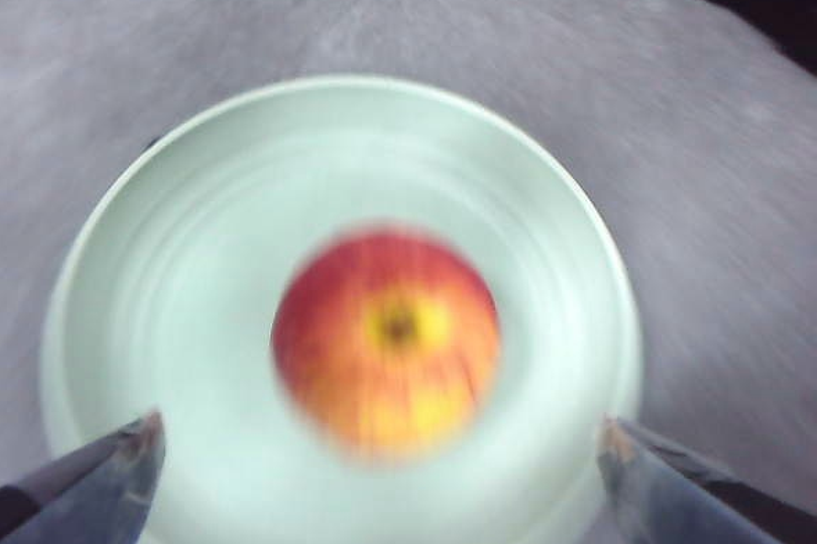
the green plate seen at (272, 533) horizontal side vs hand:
left
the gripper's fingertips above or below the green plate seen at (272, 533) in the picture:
above
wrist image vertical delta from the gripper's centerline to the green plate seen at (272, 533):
down by 3.1 in
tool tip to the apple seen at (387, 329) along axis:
1.6 in
